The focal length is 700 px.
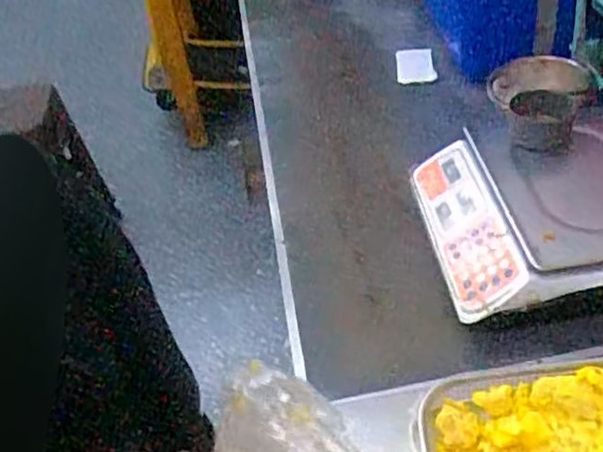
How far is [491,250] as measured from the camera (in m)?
0.86

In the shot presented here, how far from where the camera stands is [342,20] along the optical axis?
5.254 ft

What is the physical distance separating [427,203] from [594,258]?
26.3 cm

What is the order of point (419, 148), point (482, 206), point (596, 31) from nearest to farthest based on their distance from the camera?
point (482, 206) → point (596, 31) → point (419, 148)

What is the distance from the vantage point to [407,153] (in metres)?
1.29

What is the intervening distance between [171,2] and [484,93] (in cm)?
127.1

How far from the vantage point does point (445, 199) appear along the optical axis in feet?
3.09

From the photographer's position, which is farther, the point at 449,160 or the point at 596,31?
the point at 596,31

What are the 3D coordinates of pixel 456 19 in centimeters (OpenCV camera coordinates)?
(29.9, -39.9, 132.5)

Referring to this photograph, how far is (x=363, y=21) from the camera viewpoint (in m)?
1.58

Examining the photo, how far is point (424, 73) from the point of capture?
1283 mm

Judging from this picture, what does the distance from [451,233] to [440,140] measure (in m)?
0.35

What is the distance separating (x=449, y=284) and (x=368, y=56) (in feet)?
2.40

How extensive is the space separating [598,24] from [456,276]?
52.2cm

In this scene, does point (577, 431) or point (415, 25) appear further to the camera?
point (415, 25)

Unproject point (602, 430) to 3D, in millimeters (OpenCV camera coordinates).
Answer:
(289, 196, 651)

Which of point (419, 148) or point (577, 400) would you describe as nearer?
point (577, 400)

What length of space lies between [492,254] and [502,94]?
1.191ft

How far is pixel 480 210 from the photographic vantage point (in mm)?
898

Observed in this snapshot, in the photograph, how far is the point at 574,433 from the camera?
2.160ft

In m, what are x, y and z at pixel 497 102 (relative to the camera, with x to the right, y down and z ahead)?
(0.315, -0.198, 1.098)

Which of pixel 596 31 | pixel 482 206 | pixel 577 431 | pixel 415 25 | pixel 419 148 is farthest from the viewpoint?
pixel 415 25

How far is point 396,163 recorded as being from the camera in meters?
1.31
